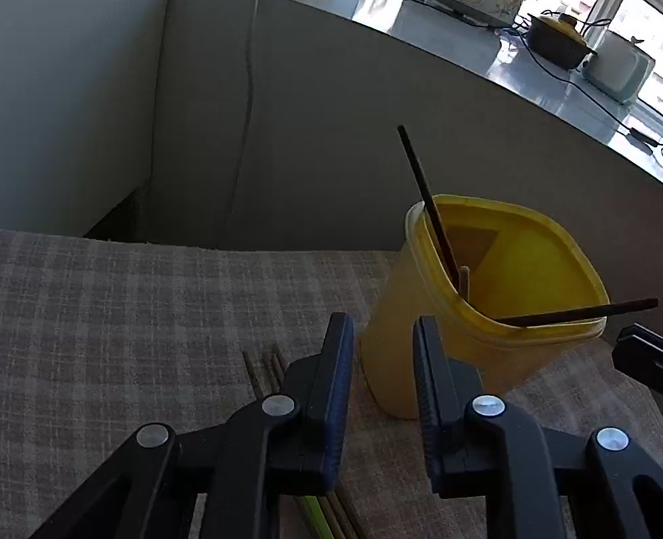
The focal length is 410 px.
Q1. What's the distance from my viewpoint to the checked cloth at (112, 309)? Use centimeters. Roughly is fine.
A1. The depth is 28 cm.

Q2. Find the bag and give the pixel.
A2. I don't see the bag anywhere in the frame.

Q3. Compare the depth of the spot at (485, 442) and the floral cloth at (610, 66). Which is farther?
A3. I don't see the floral cloth anywhere in the frame.

